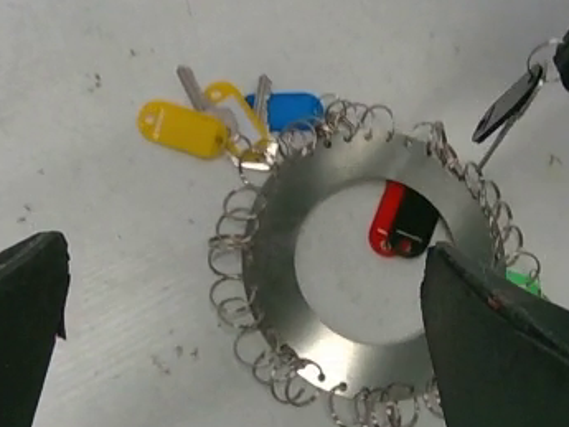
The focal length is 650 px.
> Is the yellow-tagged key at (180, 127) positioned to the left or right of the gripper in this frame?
left
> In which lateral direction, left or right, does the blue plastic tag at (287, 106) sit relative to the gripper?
right
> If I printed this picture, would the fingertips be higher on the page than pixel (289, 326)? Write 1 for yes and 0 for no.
1
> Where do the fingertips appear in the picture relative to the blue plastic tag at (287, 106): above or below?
below
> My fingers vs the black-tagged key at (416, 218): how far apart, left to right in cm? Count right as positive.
8.4
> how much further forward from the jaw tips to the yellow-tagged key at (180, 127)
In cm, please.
15.4
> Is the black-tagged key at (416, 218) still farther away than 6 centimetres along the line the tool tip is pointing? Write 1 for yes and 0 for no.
1
